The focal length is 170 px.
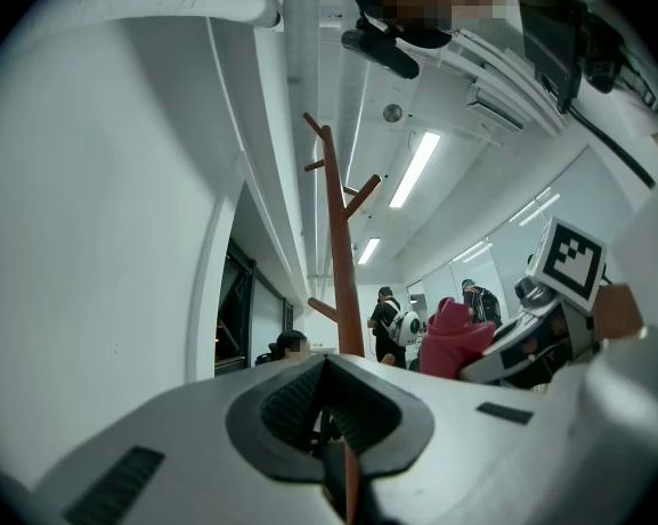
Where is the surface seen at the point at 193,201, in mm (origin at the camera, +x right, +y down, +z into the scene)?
(-381, -180, 396)

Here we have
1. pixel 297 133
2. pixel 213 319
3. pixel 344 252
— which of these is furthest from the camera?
pixel 297 133

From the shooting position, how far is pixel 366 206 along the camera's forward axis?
111.77 inches

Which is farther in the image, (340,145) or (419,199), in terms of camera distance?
(419,199)

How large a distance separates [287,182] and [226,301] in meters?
1.04

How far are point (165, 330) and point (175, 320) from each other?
37 millimetres

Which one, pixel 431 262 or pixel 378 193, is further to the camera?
pixel 431 262

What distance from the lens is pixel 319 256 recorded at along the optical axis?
2.16 metres

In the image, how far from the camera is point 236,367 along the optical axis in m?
1.03

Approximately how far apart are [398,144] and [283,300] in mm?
2785

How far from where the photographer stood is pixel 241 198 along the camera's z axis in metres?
0.78

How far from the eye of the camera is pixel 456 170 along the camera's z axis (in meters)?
2.17

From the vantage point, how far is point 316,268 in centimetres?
223.5

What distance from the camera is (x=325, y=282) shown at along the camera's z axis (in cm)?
283.2

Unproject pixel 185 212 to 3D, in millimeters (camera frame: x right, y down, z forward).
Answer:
(-378, -139, 366)

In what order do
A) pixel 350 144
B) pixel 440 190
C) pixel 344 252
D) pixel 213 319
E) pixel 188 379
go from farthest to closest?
pixel 440 190 → pixel 350 144 → pixel 213 319 → pixel 188 379 → pixel 344 252

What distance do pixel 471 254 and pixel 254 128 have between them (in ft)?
12.80

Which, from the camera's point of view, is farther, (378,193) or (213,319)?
(378,193)

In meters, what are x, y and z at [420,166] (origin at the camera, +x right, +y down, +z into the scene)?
(1.025, -1.082, 1.690)

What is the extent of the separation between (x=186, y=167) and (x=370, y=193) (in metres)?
0.48

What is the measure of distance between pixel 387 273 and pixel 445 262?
177.0 centimetres

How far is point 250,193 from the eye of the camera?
0.76 metres

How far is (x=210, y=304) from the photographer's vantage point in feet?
1.38
